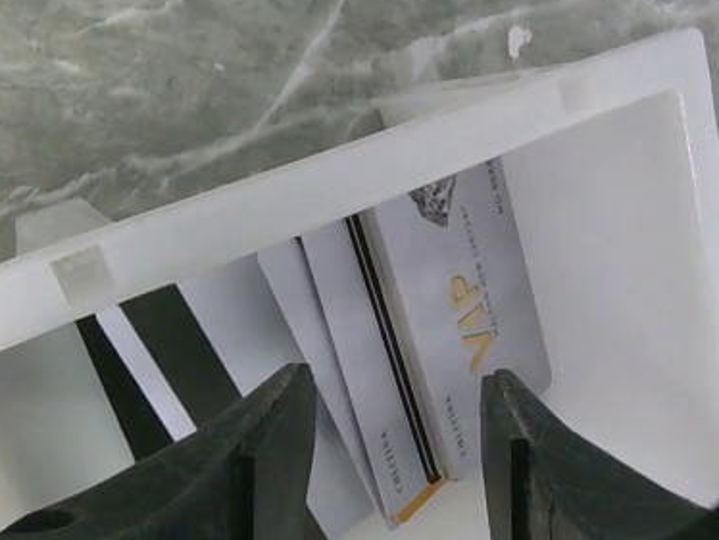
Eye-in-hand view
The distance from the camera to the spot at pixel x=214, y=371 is 17.9 centimetres.
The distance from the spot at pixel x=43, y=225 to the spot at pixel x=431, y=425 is 10.7 centimetres.
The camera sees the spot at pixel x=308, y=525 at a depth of 19.6 centimetres.
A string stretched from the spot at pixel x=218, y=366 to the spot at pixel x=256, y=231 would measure 7.1 centimetres.
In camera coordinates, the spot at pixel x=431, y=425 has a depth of 20.1 centimetres.
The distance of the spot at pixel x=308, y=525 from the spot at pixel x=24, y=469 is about 7.0 centimetres.
